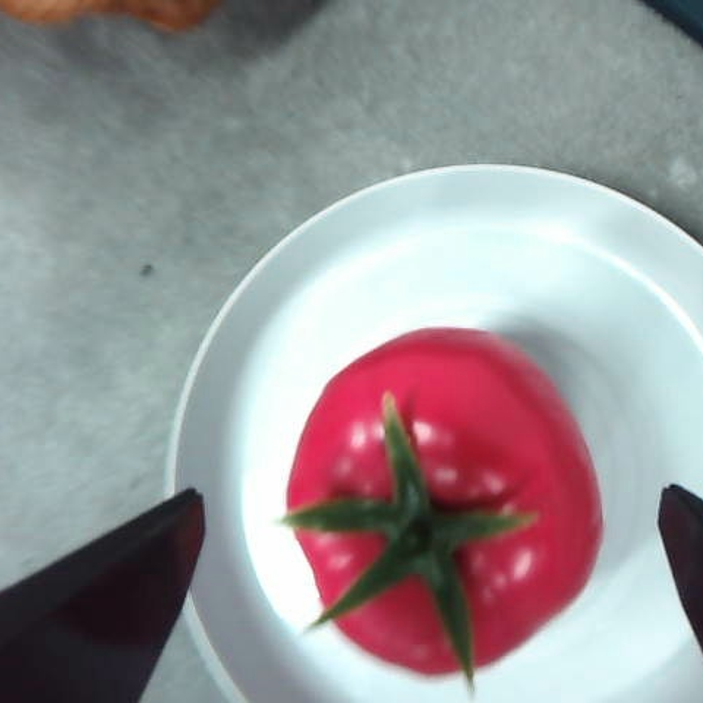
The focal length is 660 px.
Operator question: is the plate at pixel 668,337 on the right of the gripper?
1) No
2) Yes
2) Yes
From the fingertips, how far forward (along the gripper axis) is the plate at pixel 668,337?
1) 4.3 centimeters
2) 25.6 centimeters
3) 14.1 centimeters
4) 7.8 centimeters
4) 7.8 centimeters
